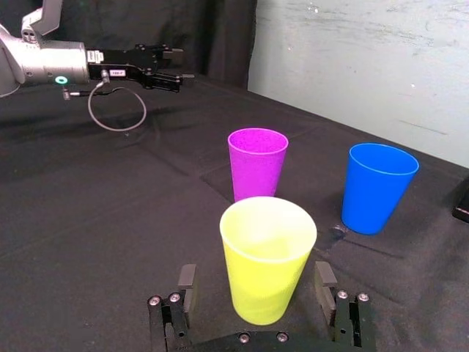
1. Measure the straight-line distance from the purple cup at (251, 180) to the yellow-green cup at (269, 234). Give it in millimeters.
~84 mm
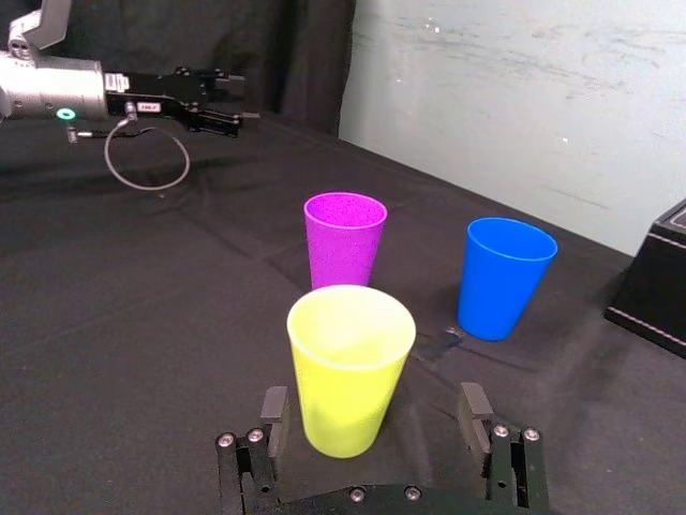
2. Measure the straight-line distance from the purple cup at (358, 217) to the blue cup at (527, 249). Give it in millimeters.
~137 mm
